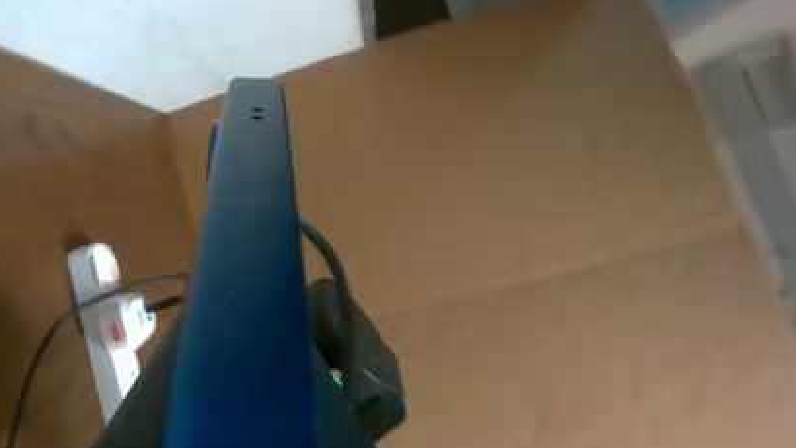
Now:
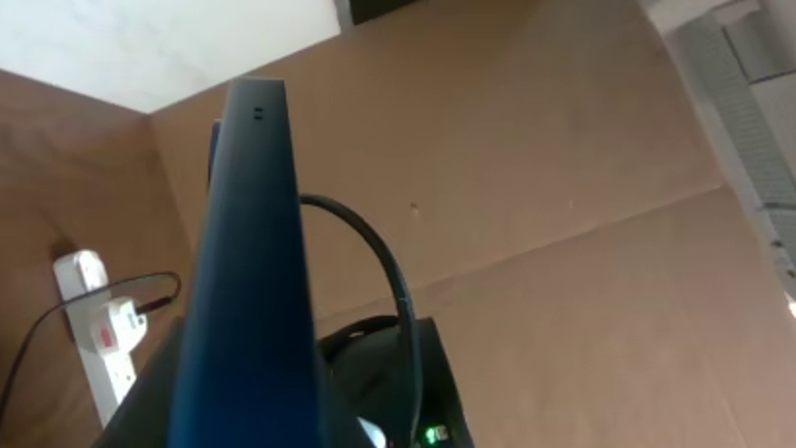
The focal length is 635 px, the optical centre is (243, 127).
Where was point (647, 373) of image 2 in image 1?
[649, 410]
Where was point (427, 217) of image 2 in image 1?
[437, 237]
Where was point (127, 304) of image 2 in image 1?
[137, 301]
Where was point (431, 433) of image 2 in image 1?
moved
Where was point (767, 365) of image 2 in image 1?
[773, 412]
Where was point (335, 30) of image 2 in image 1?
[358, 43]
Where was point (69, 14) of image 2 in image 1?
[101, 10]
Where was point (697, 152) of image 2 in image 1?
[715, 192]
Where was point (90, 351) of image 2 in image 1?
[98, 344]
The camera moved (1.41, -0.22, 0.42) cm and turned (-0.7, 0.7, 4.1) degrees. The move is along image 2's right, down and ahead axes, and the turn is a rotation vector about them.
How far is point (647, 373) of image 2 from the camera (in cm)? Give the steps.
Match in image 1: (649, 410)
Lens distortion: small
With the camera's turn undone = (649, 410) rotated by (0.7, -0.7, -4.1) degrees = (655, 370)
Disparity in x = 655 − 647 = 8 px, too small to triangulate
Estimated depth ≈ 84.6 cm
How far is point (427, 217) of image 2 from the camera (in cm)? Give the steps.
Match in image 1: (437, 237)
Lens distortion: small
With the camera's turn undone = (437, 237) rotated by (0.7, -0.7, -4.1) degrees = (435, 215)
Disparity in x = 435 − 427 = 8 px, too small to triangulate
Estimated depth ≈ 94.9 cm
